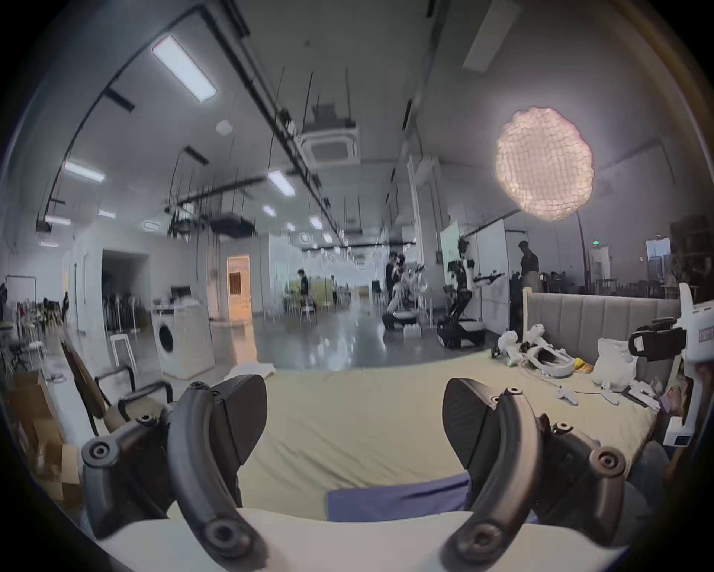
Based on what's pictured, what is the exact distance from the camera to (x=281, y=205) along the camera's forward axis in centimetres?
727.3

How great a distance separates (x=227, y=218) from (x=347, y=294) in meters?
4.732

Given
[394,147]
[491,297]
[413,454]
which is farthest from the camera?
[394,147]

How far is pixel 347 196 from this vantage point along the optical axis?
8.040 m

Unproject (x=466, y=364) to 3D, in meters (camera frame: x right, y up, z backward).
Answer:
(0.635, -0.448, -1.065)

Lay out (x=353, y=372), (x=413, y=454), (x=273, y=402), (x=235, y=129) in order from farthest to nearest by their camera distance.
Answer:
(x=235, y=129) > (x=353, y=372) > (x=273, y=402) > (x=413, y=454)

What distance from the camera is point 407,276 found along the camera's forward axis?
14.524ft

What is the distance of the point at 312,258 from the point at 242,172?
13.145 ft

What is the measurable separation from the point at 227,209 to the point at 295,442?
8.050 meters

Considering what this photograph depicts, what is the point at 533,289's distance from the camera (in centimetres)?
274.1

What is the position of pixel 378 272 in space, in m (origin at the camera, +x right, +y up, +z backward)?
(0.784, 0.523, -7.686)

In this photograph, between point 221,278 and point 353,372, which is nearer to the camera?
point 353,372

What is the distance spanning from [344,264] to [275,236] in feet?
8.970

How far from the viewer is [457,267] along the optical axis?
9.231 ft

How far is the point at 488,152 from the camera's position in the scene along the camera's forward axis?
5.004 meters

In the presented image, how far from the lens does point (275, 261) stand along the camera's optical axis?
6974mm

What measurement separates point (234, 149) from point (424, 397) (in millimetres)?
6894

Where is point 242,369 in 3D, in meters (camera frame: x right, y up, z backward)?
(-0.686, -0.494, -1.080)

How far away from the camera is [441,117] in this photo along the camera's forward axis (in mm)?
3938

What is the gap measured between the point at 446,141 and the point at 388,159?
1.964 metres

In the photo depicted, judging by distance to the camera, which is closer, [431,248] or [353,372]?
[353,372]

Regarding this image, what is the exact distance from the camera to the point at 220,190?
4.518 m

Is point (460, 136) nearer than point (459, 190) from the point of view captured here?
Yes
